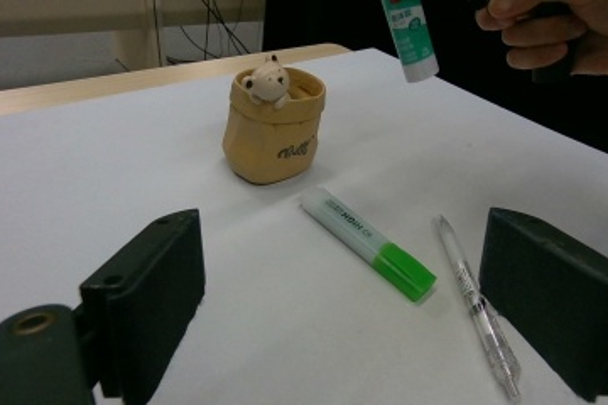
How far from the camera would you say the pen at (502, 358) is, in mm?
Roughly 219mm.
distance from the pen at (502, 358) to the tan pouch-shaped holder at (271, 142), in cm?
Roughly 22cm.
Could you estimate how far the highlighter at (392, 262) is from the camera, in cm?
Roughly 26cm.
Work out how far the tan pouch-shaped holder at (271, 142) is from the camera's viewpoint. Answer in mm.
Roughly 292mm.
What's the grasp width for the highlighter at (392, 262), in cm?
Roughly 2cm.
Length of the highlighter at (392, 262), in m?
Roughly 0.12m.
